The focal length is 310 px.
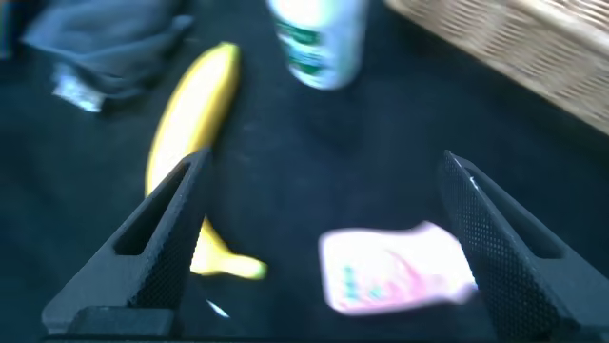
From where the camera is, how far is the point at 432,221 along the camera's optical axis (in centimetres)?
22.6

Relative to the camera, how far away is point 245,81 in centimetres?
26.0

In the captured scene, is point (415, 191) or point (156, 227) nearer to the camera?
point (156, 227)

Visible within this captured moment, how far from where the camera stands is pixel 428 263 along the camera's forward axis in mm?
193

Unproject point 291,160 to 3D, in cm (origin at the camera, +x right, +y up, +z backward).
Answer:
(-0.9, 1.1, -24.7)

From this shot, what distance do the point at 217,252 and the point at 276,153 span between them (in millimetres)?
88

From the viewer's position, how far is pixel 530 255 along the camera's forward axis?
7.7 cm

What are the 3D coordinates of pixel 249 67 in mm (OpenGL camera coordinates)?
(-44, 91, -260)

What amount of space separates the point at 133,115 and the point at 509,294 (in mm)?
289

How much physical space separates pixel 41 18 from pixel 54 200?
149 millimetres

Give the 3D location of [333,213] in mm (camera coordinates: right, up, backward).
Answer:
(24, -30, -236)

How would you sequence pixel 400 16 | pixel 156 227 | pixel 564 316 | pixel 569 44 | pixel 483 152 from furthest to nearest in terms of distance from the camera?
pixel 400 16, pixel 483 152, pixel 569 44, pixel 156 227, pixel 564 316

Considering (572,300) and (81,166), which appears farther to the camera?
(81,166)

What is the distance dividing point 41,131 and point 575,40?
1.344ft

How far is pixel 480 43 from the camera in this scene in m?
0.224

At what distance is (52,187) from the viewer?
27.2cm

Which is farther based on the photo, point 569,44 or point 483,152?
point 483,152

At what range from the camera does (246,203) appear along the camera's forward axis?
24.6cm

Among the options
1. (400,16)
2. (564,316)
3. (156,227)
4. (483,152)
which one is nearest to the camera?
(564,316)

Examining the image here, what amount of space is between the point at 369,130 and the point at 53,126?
282 millimetres

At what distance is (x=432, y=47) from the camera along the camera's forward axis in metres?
0.243

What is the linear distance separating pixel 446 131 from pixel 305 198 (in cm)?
11.8

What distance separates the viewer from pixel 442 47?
0.241 meters
